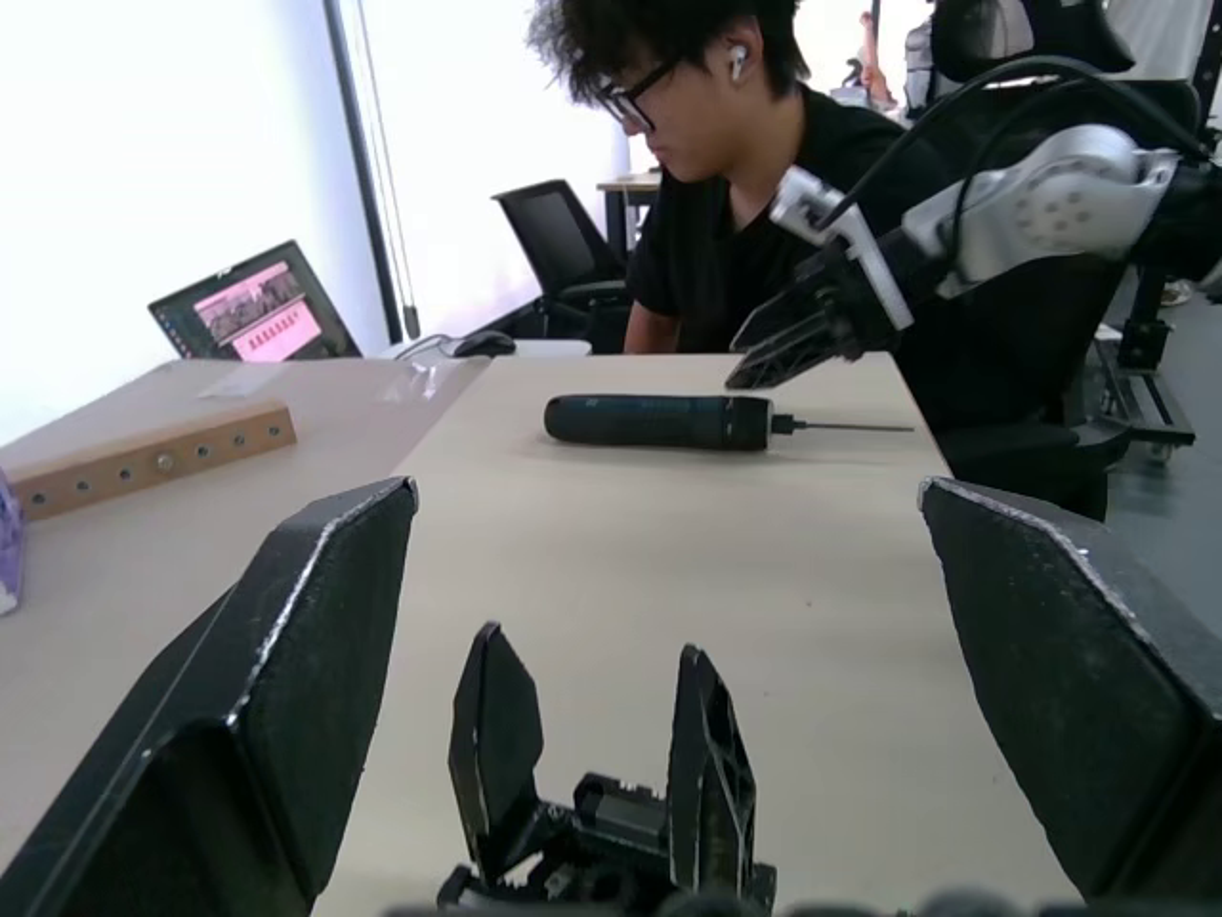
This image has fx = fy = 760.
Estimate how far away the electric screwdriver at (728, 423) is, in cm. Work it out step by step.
Real span ~ 26.4 cm
Edges: (544, 415), (897, 431)
Span in the image = sqrt((897 - 544)**2 + (431 - 415)**2) = 353 px
Depth = focal length * real span / span in the image = 760 * 26.4 / 353 = 56.8 cm
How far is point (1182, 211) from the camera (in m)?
0.369
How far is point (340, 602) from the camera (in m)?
0.074
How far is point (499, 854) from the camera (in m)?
0.192
